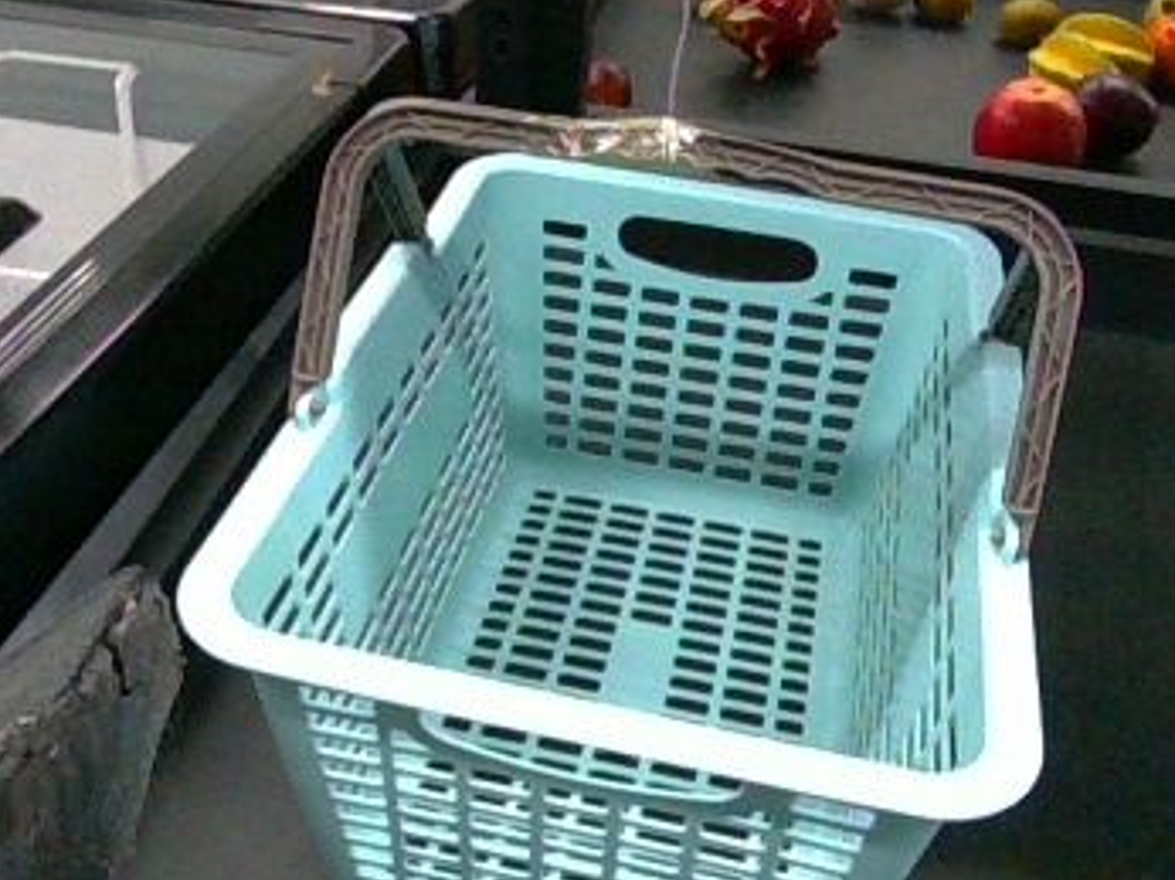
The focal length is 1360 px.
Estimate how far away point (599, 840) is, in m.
0.493
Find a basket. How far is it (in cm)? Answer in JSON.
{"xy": [612, 575], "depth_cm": 75.5}
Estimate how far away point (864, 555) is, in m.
0.746
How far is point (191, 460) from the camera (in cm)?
73.2
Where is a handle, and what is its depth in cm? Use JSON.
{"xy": [755, 168], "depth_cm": 50.0}
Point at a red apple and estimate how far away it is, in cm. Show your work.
Pixel: (1027, 124)
Endpoints: (978, 112), (1086, 126)
Apparent span = √((1086 - 978)² + (126 - 112)²) = 109 px
Real span ≈ 9.2 cm
Distance = focal length · real span / apparent span = 1360 · 9.2 / 109 = 114.8 cm
